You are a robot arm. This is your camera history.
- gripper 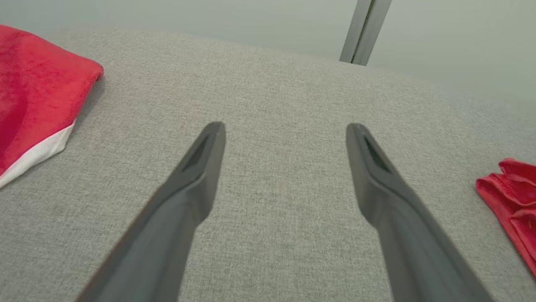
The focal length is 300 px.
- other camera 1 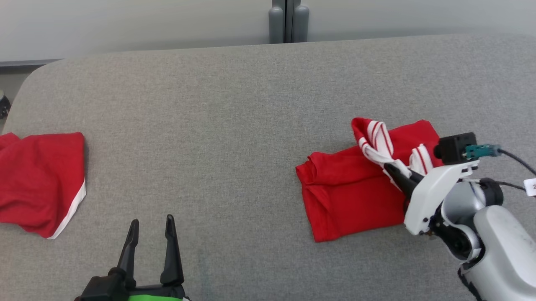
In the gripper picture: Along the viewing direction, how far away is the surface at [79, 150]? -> It's roughly 24.0 cm from the lens.
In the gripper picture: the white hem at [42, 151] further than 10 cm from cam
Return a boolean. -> True
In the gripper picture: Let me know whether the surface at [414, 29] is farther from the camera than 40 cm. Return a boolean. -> True
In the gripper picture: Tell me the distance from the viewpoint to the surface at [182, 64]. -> The surface at [182, 64] sits about 35.8 cm away.
